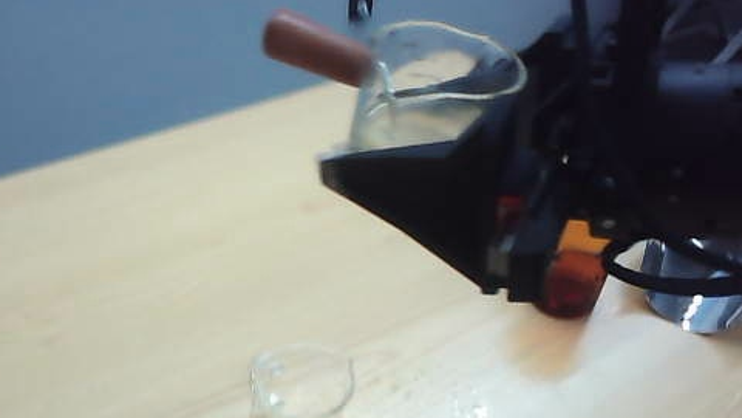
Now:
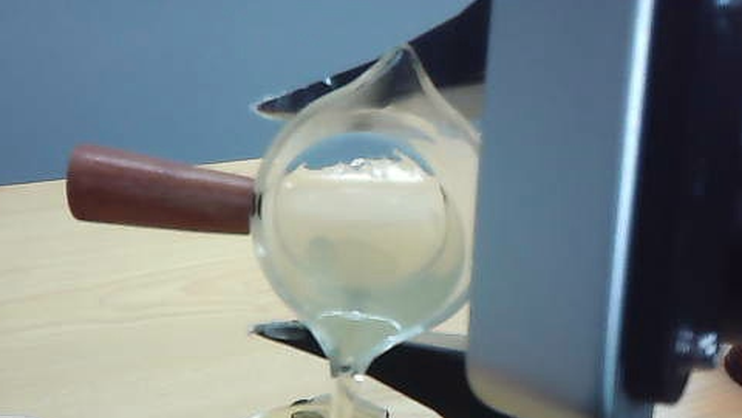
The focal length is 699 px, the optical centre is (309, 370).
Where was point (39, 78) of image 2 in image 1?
out of view
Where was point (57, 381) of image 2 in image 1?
out of view
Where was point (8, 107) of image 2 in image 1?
out of view
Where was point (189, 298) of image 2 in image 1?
out of view
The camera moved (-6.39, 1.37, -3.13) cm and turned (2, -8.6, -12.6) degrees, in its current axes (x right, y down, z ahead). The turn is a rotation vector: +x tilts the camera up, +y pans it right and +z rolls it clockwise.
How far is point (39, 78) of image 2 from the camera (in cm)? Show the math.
Match in image 1: out of view, so can't triangulate
Depth ~ 77.8 cm
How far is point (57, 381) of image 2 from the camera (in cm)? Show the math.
Match in image 1: out of view, so can't triangulate
Depth ~ 49.0 cm
